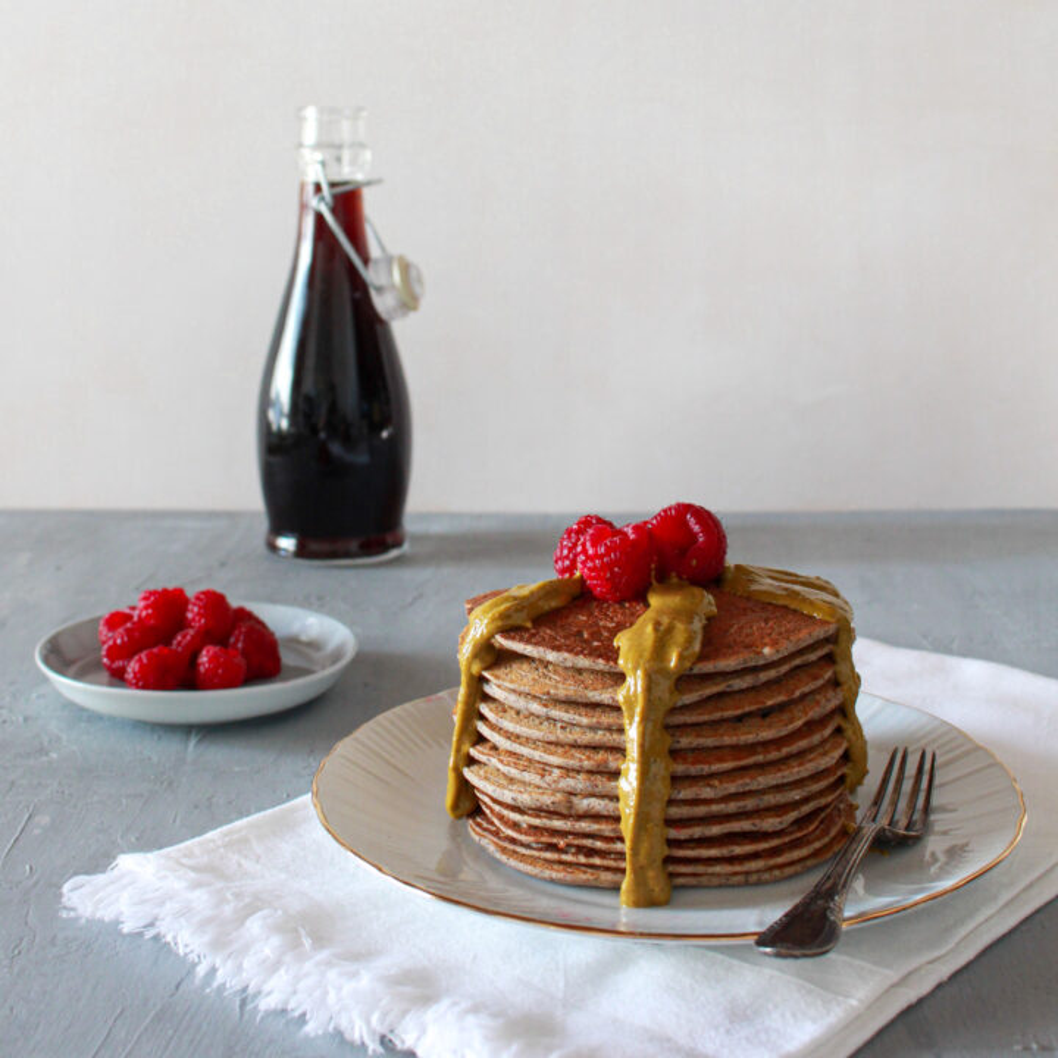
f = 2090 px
How far from the camera would you say the small white saucer is?
The depth is 705 millimeters.
Camera-to-metal wire clasp on bottle at (x=382, y=268) range?
I'd say 925 millimeters.
For my lab report, what is the width of the glass bottle at (x=332, y=372)?
Probably around 63 millimeters.
